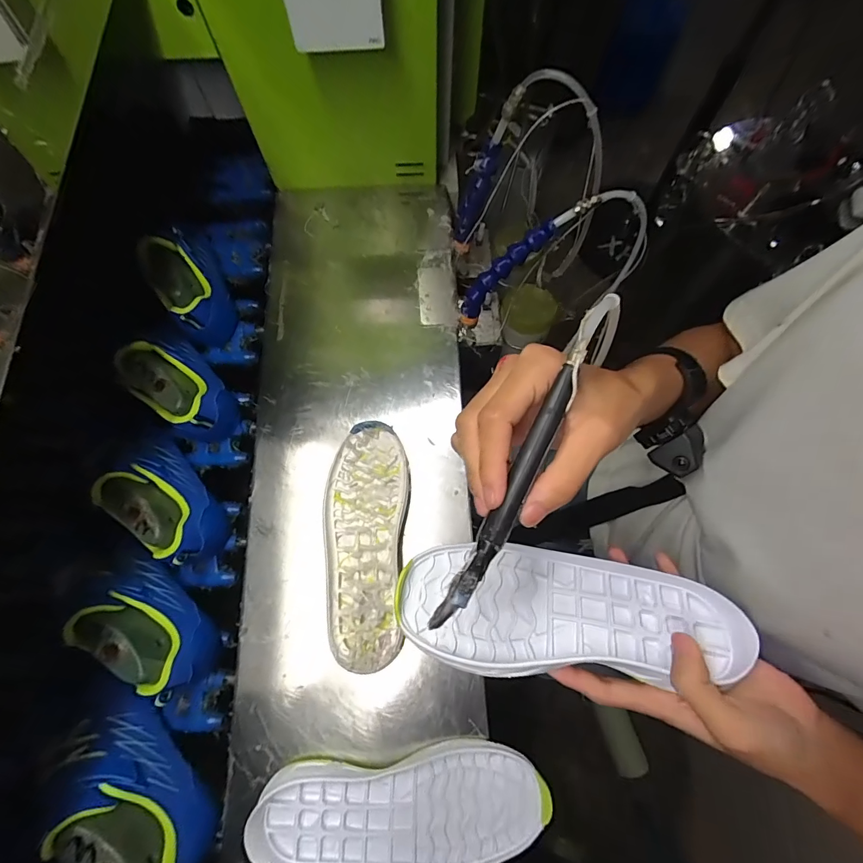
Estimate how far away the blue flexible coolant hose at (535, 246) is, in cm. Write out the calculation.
Opposite edges: (463, 324), (595, 195)
Actual size ≈ 20.5 cm
Apparent size = √((595 - 463)² + (324 - 195)²) = 185 px
Focal length ≈ 420 px
Depth = focal length × actual size / apparent size = 420 × 20.5 / 185 = 46.5 cm
